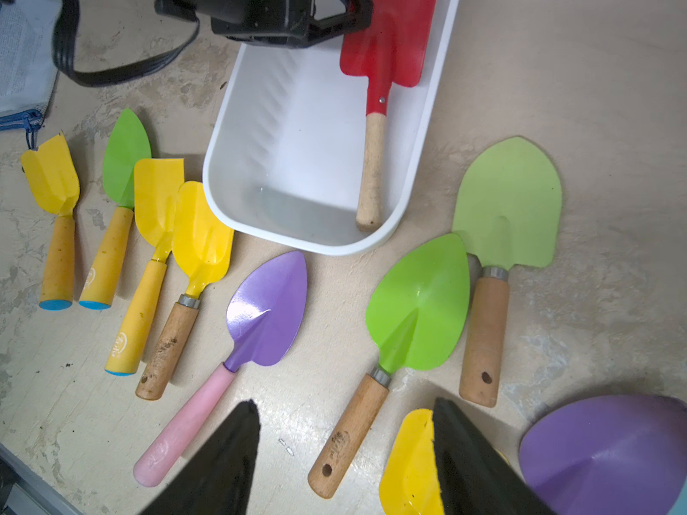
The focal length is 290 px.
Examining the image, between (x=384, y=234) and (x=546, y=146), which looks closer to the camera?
(x=384, y=234)

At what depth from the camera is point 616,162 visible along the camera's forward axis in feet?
0.728

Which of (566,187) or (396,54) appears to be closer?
(566,187)

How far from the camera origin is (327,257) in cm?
26.5

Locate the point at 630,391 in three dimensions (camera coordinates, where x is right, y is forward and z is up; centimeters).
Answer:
(19.5, 19.7, -8.5)

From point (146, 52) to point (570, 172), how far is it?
1.602 feet

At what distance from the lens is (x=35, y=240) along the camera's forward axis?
0.365 m

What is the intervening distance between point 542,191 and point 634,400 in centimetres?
14.2

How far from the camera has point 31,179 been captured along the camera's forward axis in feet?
1.158

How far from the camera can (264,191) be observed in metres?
0.289

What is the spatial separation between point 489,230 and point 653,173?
12.0 centimetres

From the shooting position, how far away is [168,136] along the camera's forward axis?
335mm

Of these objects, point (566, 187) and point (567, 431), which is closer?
point (567, 431)

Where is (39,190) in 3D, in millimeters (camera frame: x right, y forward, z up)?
(-372, 351, 76)

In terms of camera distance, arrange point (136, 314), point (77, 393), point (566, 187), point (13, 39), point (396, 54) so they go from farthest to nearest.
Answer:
point (13, 39)
point (77, 393)
point (136, 314)
point (396, 54)
point (566, 187)

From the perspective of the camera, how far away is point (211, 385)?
25.3 centimetres

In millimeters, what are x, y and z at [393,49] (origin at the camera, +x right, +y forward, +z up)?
(44, 249, 168)

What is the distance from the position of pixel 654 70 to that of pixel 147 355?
0.504 metres

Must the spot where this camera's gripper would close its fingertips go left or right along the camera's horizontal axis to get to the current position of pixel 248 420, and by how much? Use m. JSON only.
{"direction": "left", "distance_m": 0.029}

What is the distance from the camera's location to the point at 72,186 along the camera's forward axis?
1.132 ft

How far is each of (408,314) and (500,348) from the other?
0.070 m

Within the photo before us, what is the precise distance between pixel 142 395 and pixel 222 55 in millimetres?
343

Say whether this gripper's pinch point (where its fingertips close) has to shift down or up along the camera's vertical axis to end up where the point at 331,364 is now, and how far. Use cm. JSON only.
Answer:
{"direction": "down", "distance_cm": 3.5}

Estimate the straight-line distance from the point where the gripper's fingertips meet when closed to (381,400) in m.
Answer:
0.137

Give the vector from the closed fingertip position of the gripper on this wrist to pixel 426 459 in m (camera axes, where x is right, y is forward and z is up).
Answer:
(0.060, 0.116, -0.087)

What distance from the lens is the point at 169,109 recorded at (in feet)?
1.122

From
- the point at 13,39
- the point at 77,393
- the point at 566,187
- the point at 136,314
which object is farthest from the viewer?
the point at 13,39
